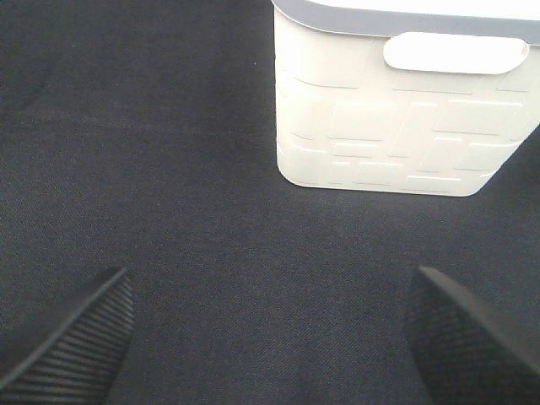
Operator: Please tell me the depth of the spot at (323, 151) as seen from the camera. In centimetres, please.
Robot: 37.4 cm.
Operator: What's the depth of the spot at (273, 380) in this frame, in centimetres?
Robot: 32.6 cm.
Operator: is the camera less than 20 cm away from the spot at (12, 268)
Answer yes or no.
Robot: No.
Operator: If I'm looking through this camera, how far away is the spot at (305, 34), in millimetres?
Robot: 275 mm.
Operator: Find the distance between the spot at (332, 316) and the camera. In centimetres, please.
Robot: 35.7 cm.
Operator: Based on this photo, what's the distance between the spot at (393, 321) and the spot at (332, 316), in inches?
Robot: 2.0 in.
